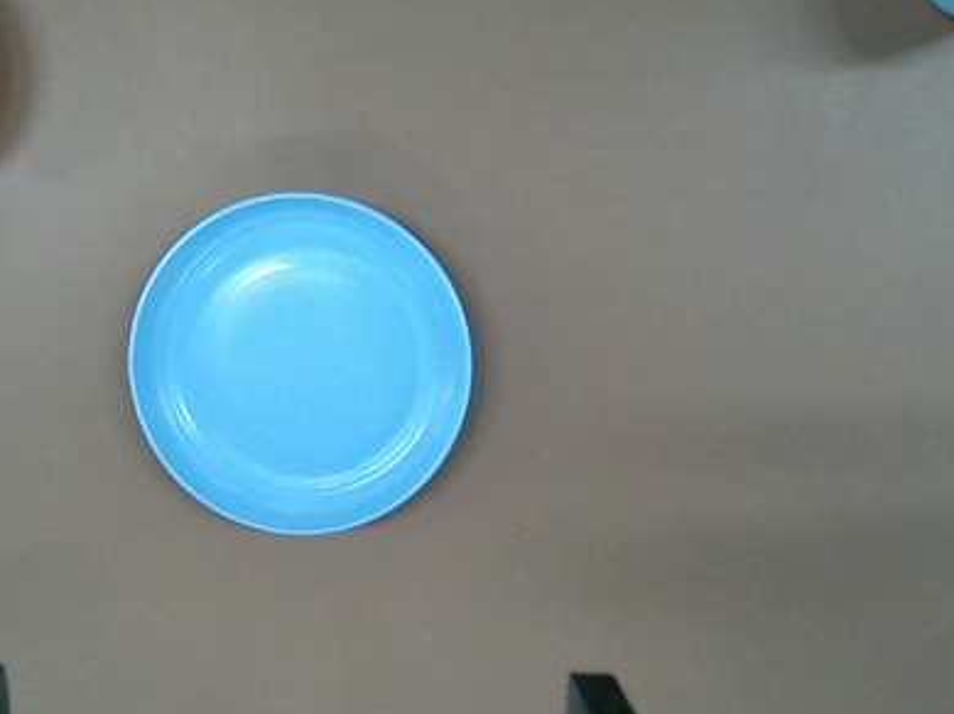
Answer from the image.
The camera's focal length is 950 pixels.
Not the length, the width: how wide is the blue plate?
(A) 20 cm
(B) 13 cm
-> (A)
